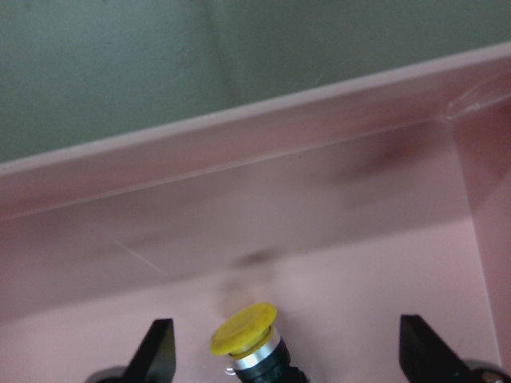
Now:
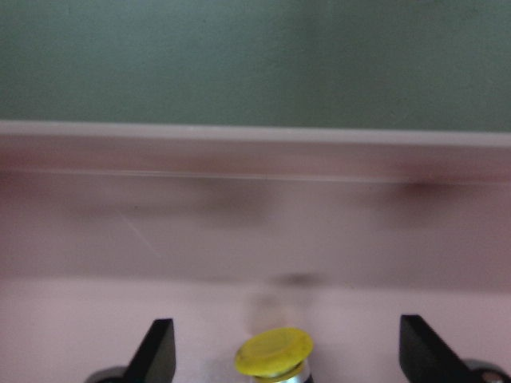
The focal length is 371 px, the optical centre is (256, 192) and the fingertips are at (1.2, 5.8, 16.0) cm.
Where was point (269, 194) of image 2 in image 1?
[218, 184]
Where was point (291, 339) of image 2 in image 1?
[256, 313]
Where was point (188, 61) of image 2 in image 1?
[105, 84]
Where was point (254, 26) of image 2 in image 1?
[157, 36]
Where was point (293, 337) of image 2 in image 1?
[257, 310]
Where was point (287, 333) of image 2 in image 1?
[253, 309]
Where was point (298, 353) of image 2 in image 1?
[260, 324]
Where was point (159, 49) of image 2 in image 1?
[75, 79]
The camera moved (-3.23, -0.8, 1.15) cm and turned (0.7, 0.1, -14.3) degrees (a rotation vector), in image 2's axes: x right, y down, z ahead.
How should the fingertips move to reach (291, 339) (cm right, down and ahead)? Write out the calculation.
In image 1: (256, 313)
Lens distortion: small
Corrected for the turn = (256, 313) rotated by (-0.7, -0.1, 14.3) degrees = (225, 314)
Shift in x = 225 - 291 = -66 px
Pixels from centre = 225 - 256 = -31 px
Depth = (focal length * move right - pixels from centre * move ahead) / shift = (371 * (-3.23) - (-31) * 1.15) / (-66) = (-1198.33 - (-35.65)) / (-66) = -1162.68 / (-66) = 17.6 cm
Right of the camera = (x - centre x) * depth / focal length = (291 - 256) * 17.6 / 371 = 1.7 cm
Down from the camera = (y - centre y) * depth / focal length = (339 - 192) * 17.6 / 371 = 7.0 cm
From the fingertips = (right, down, depth) - fingertips = (1.7, 7.0, 17.6) - (1.2, 5.8, 16.0) = (0.5, 1.2, 1.6) cm
If I closed now, would that point be between the fingertips? maybe
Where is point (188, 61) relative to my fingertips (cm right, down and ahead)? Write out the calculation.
In image 1: (105, 84)
Lens distortion: small
Corrected for the turn = (105, 84) rotated by (-0.7, -0.1, 14.3) degrees = (136, 55)
Shift in x = 136 - 188 = -52 px
Pixels from centre = 136 - 256 = -120 px
Depth = (focal length * move right - pixels from centre * move ahead) / shift = (371 * (-3.23) - (-120) * 1.15) / (-52) = (-1198.33 - (-138)) / (-52) = -1060.33 / (-52) = 20.4 cm
Right of the camera = (x - centre x) * depth / focal length = (188 - 256) * 20.4 / 371 = -3.7 cm
Down from the camera = (y - centre y) * depth / focal length = (61 - 192) * 20.4 / 371 = -7.2 cm
From the fingertips = (right, down, depth) - fingertips = (-3.7, -7.2, 20.4) - (1.2, 5.8, 16.0) = (-4.9, -13.0, 4.4) cm
If I closed now, would that point be between the fingertips? no
